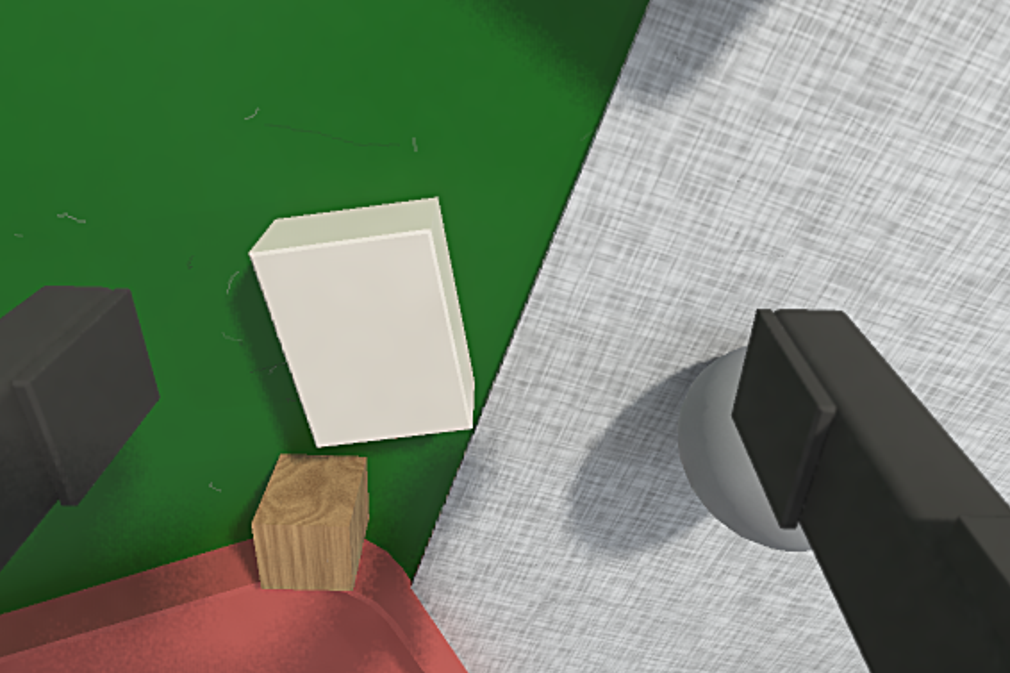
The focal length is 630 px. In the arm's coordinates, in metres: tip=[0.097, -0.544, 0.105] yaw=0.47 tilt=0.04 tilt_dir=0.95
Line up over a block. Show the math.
Block: at (313, 523)
Spot straight below the gripper: (464, 190)
Offset right in the image: about -0.044 m
Offset up in the image: about -0.096 m
Image right, in the arm's axes = (cos(yaw), sin(yaw)) = (cos(0.47), sin(0.47)) = (0.892, 0.453)
Image up, in the arm's axes = (-sin(yaw), cos(yaw)) = (-0.453, 0.892)
Move = offset right * image right + offset up * image up = -0.044 * (0.892, 0.453) + (-0.096) * (-0.453, 0.892) = (0.004, -0.106) m
New position = tip + move = (0.097, -0.544) + (0.004, -0.106) = (0.101, -0.650) m
Length of the move = sqrt(0.004^2 + (-0.106)^2) = 0.106 m
Already lined up (within 0.02 m)? 0.106 >= 0.02, so no
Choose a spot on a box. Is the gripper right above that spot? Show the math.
Box: at (368, 320)
Spot straight below the gripper: (464, 190)
Offset right in the image: about -0.023 m
Offset up in the image: about -0.028 m
Image right, in the arm's axes = (cos(yaw), sin(yaw)) = (cos(0.47), sin(0.47)) = (0.892, 0.453)
Image up, in the arm's axes = (-sin(yaw), cos(yaw)) = (-0.453, 0.892)
Move = offset right * image right + offset up * image up = -0.023 * (0.892, 0.453) + (-0.028) * (-0.453, 0.892) = (-0.008, -0.035) m
New position = tip + move = (0.097, -0.544) + (-0.008, -0.035) = (0.089, -0.579) m
Length of the move = sqrt((-0.008)^2 + (-0.035)^2) = 0.036 m
Lined up (within 0.02 m)? 0.036 >= 0.02, so no
